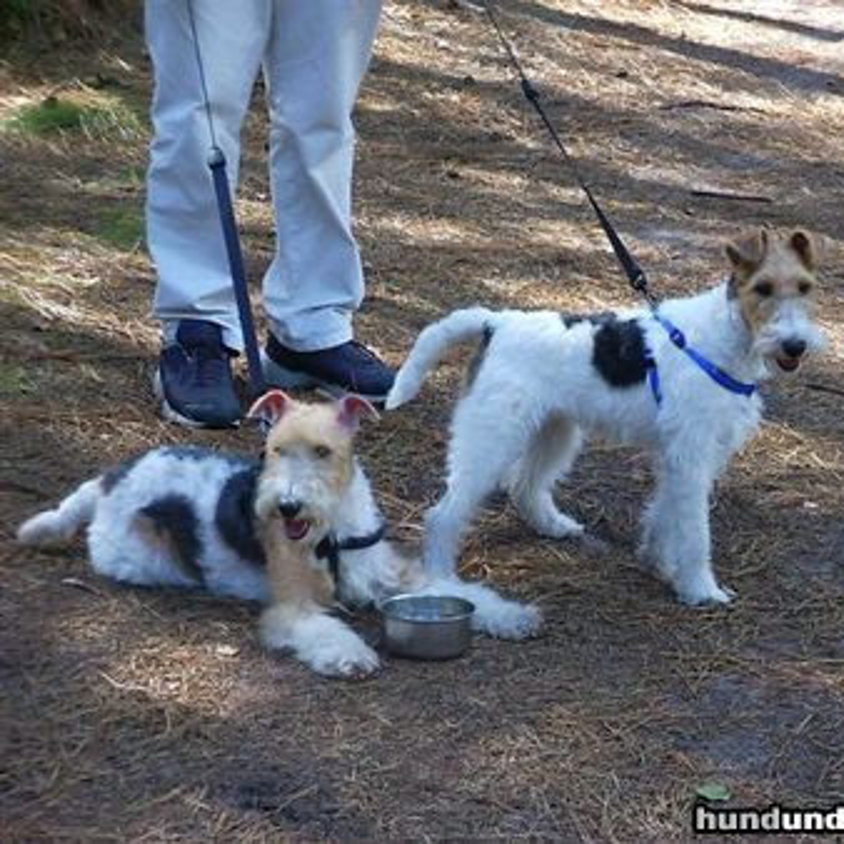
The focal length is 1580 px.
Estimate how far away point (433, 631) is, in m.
4.445
